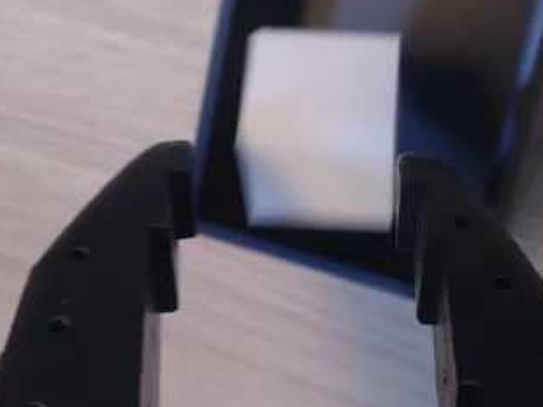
Input: Taking depth into account, what's the distance between the spot at pixel (415,137) and the spot at pixel (380,27)?
Output: 0.027 m
Input: Of the two, the spot at pixel (380,27) and the spot at pixel (403,334), which is closest to the camera?
Output: The spot at pixel (380,27)
Input: The spot at pixel (415,137) — depth?
Output: 0.141 m
